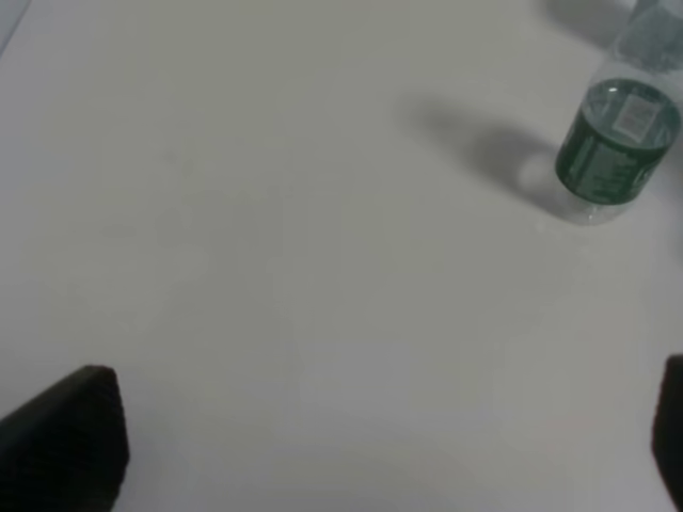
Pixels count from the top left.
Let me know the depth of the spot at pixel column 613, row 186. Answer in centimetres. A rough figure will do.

In camera coordinates, the spot at pixel column 613, row 186 has a depth of 37cm.

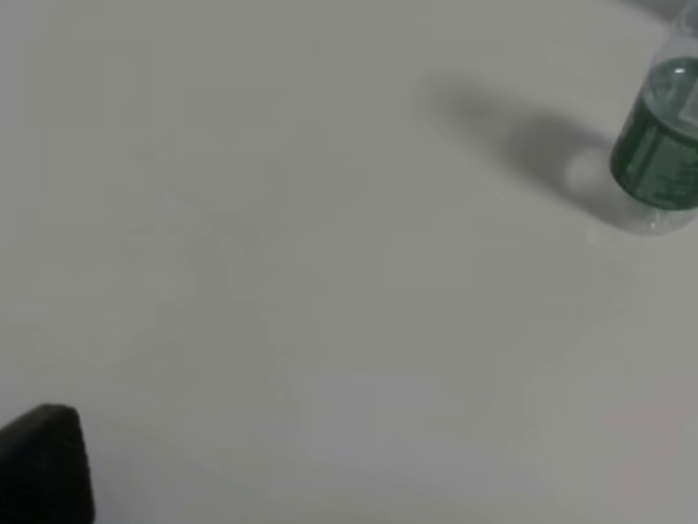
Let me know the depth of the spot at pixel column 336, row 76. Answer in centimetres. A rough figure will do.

In camera coordinates, the spot at pixel column 336, row 76 has a depth of 46cm.

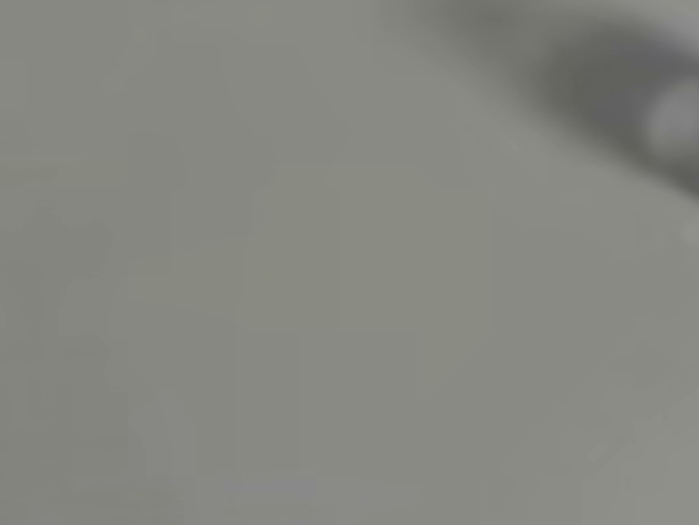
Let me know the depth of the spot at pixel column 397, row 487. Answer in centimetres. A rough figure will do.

In camera coordinates, the spot at pixel column 397, row 487 has a depth of 34cm.

